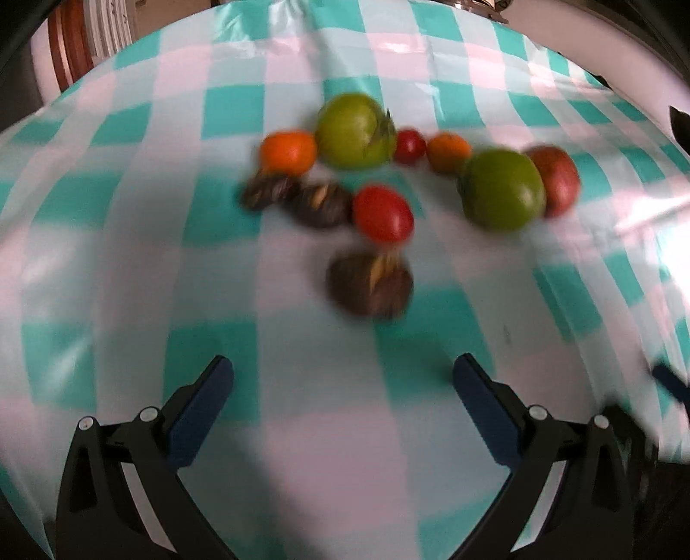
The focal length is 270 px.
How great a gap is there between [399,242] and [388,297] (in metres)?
0.044

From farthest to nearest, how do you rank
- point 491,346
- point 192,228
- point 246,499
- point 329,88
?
1. point 329,88
2. point 192,228
3. point 491,346
4. point 246,499

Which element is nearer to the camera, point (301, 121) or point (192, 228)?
point (192, 228)

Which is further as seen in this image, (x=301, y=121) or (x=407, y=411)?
(x=301, y=121)

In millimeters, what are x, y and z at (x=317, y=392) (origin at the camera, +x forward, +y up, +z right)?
(112, -48, -12)

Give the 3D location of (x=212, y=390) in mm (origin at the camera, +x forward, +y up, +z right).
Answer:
(89, -41, -51)

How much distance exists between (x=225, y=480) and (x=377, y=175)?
0.225 metres

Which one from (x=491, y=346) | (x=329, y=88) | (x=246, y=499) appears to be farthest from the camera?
(x=329, y=88)

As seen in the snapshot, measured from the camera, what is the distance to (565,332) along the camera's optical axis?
12.1 centimetres

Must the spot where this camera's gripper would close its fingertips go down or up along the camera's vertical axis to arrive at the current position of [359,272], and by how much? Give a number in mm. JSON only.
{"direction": "up", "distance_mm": 40}

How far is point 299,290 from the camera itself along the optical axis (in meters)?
0.142

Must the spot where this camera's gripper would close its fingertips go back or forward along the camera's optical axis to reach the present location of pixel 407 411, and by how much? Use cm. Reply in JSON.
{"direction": "back", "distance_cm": 2.5}

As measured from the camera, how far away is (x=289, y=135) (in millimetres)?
167

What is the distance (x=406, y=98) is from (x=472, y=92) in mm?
84

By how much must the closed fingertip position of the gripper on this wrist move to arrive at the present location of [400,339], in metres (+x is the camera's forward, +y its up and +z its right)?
(-0.005, 0.008, 0.028)

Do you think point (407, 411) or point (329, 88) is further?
point (329, 88)

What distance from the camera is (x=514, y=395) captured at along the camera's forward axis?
7.0 centimetres

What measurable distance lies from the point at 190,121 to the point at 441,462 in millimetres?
298

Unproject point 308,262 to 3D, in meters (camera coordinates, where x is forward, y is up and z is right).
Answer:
(0.152, 0.013, -0.020)

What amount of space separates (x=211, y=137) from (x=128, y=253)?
12.6 cm

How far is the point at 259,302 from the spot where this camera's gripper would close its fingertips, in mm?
52

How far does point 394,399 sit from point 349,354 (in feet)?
0.098

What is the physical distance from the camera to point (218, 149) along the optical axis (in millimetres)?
186

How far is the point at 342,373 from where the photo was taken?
11.7 cm

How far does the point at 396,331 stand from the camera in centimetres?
12.8

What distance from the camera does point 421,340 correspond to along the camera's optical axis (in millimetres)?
125

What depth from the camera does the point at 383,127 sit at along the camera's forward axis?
0.168 meters
